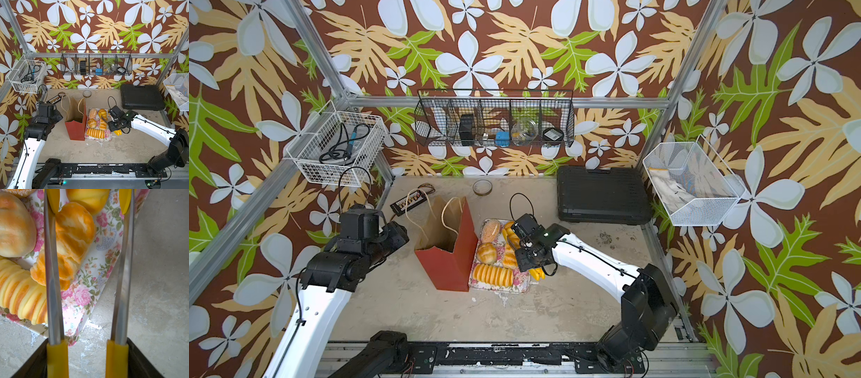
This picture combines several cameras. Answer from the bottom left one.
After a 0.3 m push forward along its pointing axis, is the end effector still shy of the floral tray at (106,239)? no
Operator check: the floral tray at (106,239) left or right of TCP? right
